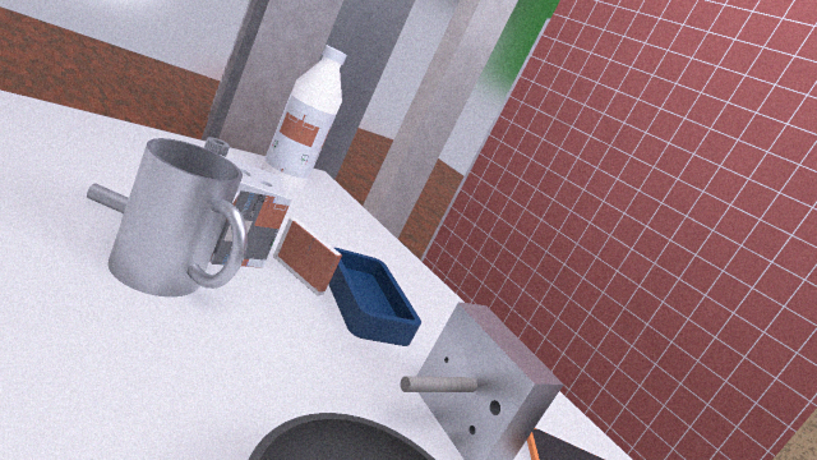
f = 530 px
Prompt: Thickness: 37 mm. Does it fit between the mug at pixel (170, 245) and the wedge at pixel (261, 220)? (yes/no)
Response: no

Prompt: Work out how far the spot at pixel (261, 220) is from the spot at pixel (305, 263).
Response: 61 mm

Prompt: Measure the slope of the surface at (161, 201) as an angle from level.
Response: 90 degrees

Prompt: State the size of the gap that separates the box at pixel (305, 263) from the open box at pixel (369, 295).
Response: 11 mm

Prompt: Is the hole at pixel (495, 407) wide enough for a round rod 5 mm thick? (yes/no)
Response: yes

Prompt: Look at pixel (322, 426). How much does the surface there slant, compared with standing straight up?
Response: 16 degrees

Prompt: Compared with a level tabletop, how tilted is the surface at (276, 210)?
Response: 90 degrees

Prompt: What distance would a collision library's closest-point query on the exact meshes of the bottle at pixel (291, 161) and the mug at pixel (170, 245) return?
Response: 297 mm

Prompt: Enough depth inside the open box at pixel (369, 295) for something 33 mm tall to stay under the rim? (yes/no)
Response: no

